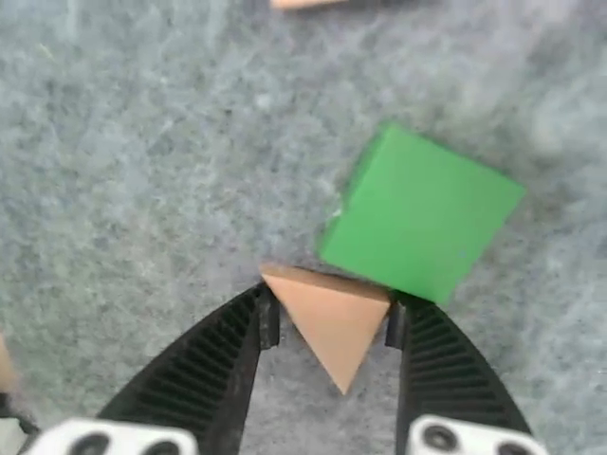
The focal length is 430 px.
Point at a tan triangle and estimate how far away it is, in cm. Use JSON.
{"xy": [332, 317], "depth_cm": 11.3}
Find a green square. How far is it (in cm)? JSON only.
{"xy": [416, 222], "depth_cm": 9.7}
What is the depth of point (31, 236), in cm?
11.1
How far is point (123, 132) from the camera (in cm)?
9.8
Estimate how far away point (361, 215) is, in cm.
9.7
